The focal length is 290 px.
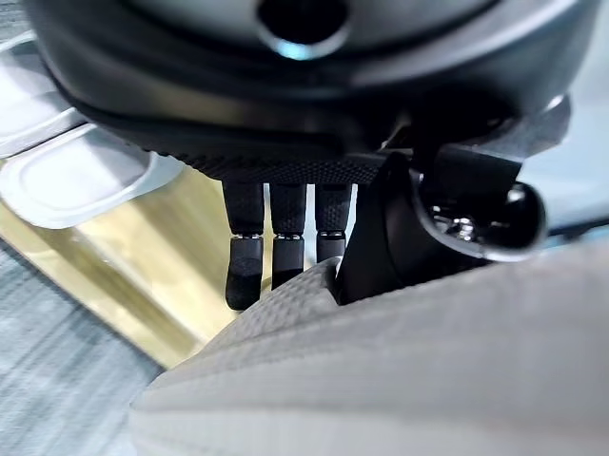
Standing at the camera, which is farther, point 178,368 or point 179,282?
point 179,282

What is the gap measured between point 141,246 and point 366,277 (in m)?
0.376

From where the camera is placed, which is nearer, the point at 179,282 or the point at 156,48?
the point at 156,48

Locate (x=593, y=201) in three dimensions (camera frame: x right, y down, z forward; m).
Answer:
(0.379, -0.052, 0.397)

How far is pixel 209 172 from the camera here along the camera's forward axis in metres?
0.088

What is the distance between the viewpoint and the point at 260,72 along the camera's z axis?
45mm

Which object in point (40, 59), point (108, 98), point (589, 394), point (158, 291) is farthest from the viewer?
point (158, 291)

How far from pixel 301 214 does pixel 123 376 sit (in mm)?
591

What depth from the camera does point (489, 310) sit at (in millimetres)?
37

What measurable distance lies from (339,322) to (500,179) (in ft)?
0.137

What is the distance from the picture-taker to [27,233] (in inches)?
15.28

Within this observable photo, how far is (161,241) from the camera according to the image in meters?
0.385

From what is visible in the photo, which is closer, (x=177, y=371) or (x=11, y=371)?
(x=177, y=371)

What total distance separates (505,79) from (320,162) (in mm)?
40

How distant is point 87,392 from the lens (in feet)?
1.593

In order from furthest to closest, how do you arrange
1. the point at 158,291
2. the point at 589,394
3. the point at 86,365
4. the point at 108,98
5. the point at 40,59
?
the point at 86,365 > the point at 158,291 > the point at 40,59 > the point at 108,98 > the point at 589,394

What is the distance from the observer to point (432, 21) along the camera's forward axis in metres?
0.039

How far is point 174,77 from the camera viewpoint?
0.046 metres

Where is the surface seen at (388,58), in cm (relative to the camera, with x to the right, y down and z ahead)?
(1.1, -2.8, 4.4)

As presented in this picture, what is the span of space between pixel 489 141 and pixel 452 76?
1.4cm

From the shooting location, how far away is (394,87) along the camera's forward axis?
0.047m

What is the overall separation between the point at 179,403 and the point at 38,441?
1.901ft

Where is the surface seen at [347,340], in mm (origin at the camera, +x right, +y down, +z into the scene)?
(5, 17, 48)
